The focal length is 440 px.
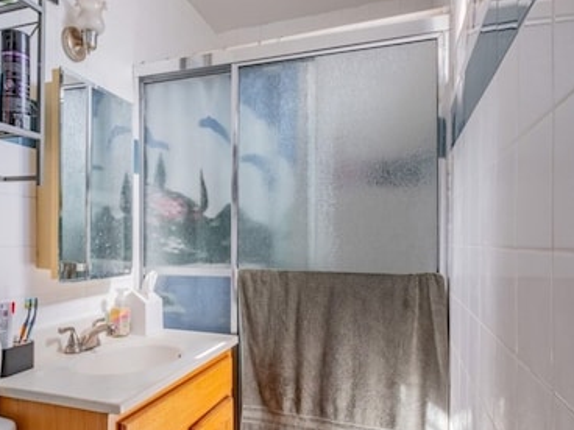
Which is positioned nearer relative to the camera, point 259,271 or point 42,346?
point 42,346

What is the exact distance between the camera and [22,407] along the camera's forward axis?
97 cm

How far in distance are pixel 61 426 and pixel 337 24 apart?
8.11ft

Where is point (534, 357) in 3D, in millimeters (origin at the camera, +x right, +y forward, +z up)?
(295, 576, -176)

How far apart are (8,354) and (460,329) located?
1249mm

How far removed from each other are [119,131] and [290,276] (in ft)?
2.89

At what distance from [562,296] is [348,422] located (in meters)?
1.28

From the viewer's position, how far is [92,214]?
4.92 feet

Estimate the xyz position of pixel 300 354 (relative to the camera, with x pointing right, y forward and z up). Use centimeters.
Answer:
(4, 164, -53)

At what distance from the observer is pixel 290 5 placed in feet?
8.40

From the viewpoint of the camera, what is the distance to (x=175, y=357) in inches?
57.6

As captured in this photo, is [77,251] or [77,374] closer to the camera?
[77,374]

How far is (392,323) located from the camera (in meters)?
1.59

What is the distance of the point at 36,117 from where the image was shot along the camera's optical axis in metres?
1.12

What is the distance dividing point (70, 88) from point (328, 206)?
100 cm

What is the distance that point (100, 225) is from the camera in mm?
1537

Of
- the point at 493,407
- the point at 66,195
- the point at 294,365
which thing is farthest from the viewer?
the point at 294,365

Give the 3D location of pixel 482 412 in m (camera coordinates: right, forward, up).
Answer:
(0.37, 0.89, -0.38)

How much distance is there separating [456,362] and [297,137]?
3.14 ft

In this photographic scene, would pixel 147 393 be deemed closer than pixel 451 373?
Yes

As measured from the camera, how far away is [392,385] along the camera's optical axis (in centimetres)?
156

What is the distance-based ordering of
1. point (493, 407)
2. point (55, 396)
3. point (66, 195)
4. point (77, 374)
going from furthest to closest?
1. point (66, 195)
2. point (77, 374)
3. point (55, 396)
4. point (493, 407)

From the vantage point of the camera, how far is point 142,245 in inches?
73.5
